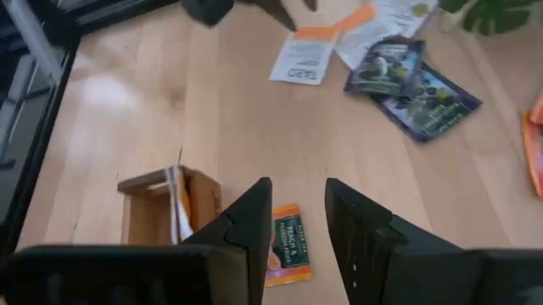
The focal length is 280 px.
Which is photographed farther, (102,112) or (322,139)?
(102,112)

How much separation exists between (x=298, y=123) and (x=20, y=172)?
405mm

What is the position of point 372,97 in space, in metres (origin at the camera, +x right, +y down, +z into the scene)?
(0.104, -0.054, 0.277)

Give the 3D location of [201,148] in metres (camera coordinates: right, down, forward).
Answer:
(-0.079, -0.003, 0.317)

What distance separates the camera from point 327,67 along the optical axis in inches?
12.22

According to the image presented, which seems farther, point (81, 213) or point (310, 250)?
point (81, 213)

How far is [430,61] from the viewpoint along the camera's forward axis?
0.905ft

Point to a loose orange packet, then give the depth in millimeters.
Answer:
[287,241], 244 millimeters

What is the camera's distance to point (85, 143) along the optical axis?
0.381 metres

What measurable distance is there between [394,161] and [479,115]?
0.279 feet

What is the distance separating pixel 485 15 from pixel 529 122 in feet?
0.345

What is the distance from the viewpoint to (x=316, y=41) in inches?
12.98

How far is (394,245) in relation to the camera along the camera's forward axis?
60 mm

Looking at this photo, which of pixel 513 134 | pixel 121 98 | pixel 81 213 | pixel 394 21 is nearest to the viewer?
pixel 513 134

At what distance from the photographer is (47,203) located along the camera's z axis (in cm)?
35.5

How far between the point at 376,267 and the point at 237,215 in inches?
1.44

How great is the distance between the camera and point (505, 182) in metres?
0.215

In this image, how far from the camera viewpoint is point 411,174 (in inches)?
9.41
